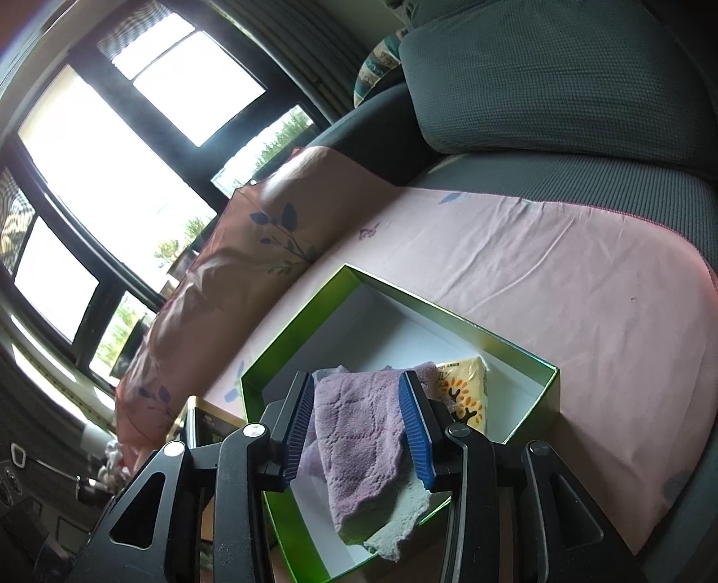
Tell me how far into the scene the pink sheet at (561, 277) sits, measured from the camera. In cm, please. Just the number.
22.1

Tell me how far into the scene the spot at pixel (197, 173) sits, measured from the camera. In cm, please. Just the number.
101.0

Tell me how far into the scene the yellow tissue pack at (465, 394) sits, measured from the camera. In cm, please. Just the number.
18.7

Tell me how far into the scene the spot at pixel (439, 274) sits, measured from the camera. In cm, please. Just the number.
34.0

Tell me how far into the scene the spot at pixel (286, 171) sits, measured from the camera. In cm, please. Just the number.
61.3

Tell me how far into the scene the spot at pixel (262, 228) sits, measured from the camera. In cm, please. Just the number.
58.7

